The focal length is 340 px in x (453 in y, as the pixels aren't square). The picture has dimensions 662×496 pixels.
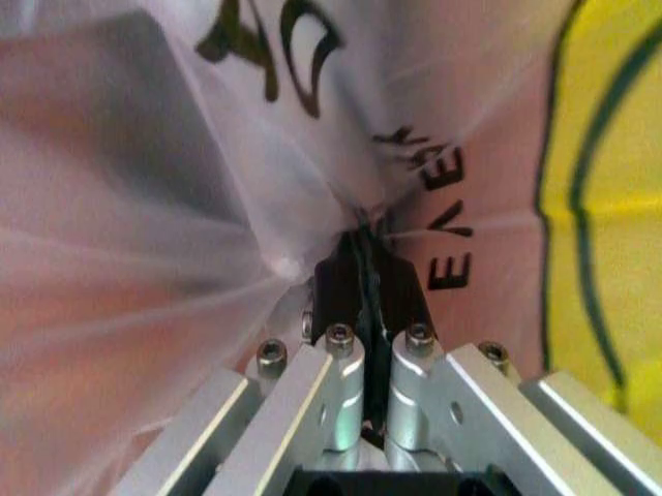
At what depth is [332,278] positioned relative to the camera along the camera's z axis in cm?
11.0

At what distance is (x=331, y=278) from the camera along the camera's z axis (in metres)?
0.110
